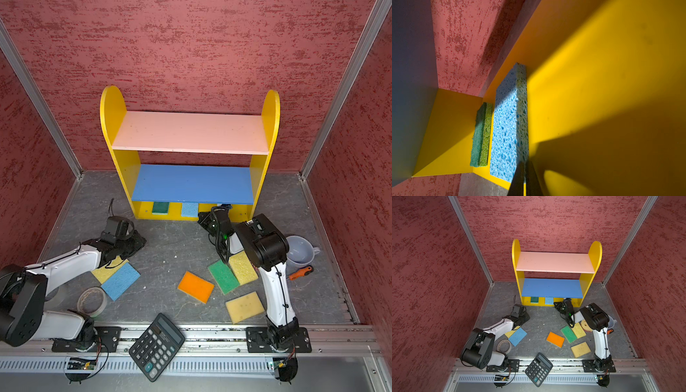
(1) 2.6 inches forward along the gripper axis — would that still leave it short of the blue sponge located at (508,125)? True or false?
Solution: False.
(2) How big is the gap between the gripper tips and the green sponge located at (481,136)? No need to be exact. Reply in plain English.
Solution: The gap from the gripper tips to the green sponge located at (481,136) is around 6 inches.
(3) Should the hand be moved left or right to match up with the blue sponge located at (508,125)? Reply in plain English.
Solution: From the hand's current position, the blue sponge located at (508,125) is to the left.
